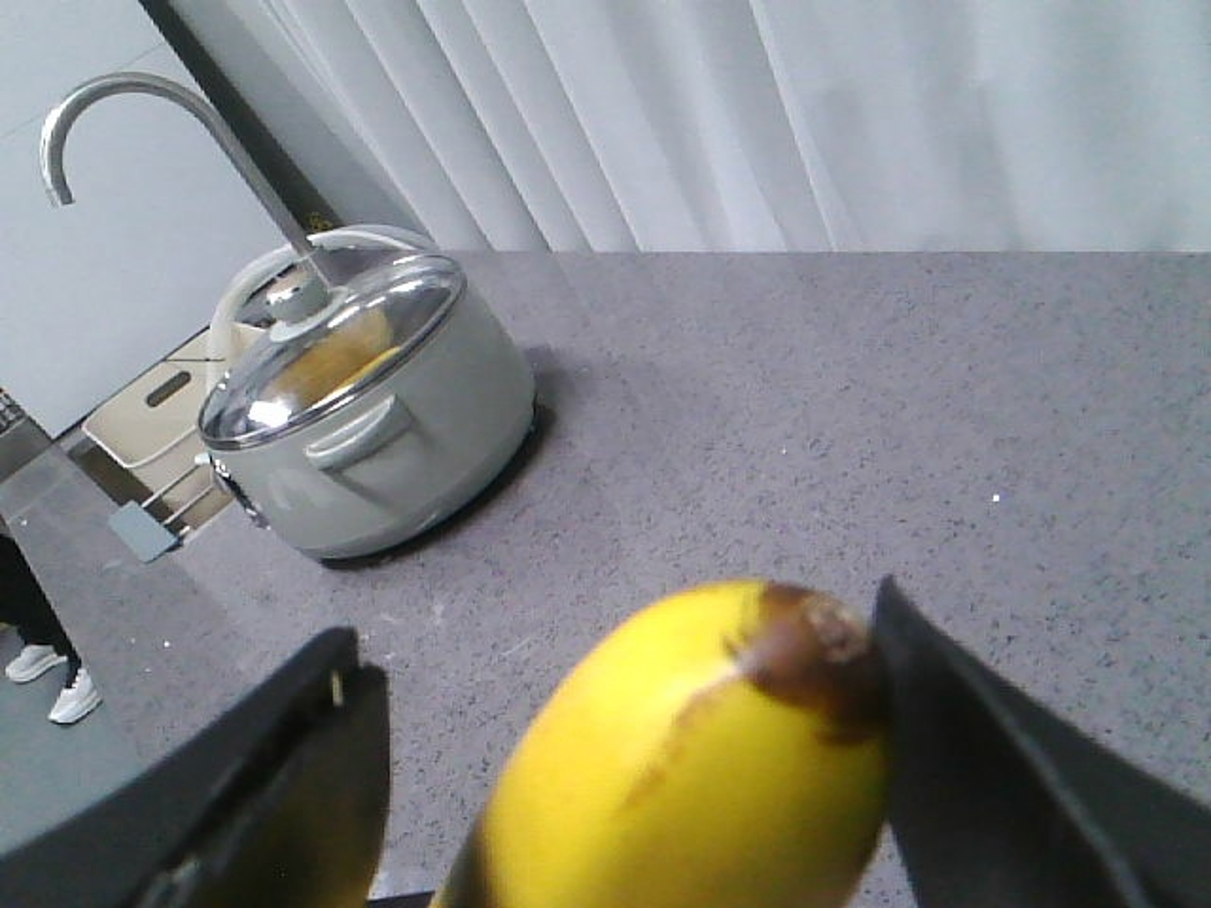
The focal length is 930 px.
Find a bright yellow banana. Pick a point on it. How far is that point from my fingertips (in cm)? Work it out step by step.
Where the fingertips would meet: at (623, 687), depth ≈ 11.7 cm
Bright yellow banana: at (701, 767), depth ≈ 8.6 cm
Forward = object depth − fingertip depth = 8.6 − 11.7 = -3.1 cm
Right of the fingertips ≈ 0.6 cm
Down from the fingertips ≈ -0.1 cm
Total distance = √(forward² + right² + down²) = √((-3.1)² + 0.6² + (-0.1)²) = 3.2 cm
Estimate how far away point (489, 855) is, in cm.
9.9
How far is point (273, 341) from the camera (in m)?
0.72
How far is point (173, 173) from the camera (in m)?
1.41
